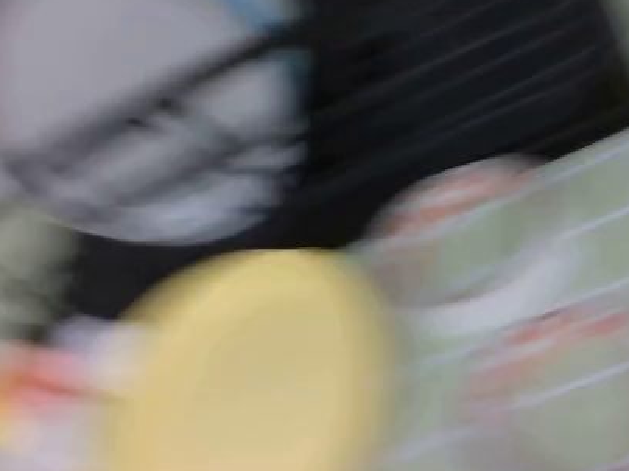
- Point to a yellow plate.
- (245, 409)
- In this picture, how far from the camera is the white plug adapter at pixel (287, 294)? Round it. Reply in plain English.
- I don't see a white plug adapter.
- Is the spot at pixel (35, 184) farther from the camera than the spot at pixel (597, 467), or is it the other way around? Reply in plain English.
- I think the spot at pixel (35, 184).
